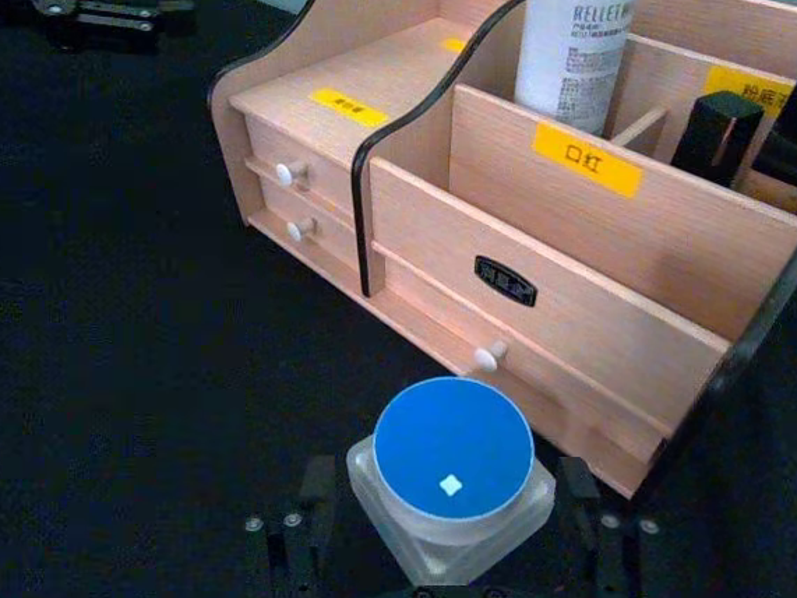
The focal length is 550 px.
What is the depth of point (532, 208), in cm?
26.5
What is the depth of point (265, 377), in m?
0.270
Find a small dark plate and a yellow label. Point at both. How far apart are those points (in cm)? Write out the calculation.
Small dark plate: at (507, 281), depth ≈ 21.7 cm
Yellow label: at (588, 158), depth ≈ 22.8 cm
Offset across the image ≈ 6.3 cm
Depth offset = 22.8 − 21.7 = 1.1 cm
Straight-line distance = √(offset across the image² + depth offset²) = √(6.3² + 1.1²) = 6.4 cm
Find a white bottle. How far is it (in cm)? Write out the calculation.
Position in the image: (578, 28)
Opposite edges: (522, 37), (623, 51)
Size in pixels = √((623 − 522)² + (51 − 37)²) = 102 px
Physical size ≈ 4.3 cm
Depth = focal length × physical size ÷ size in pixels = 550 × 4.3 ÷ 102 = 23.2 cm
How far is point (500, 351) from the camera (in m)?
0.249
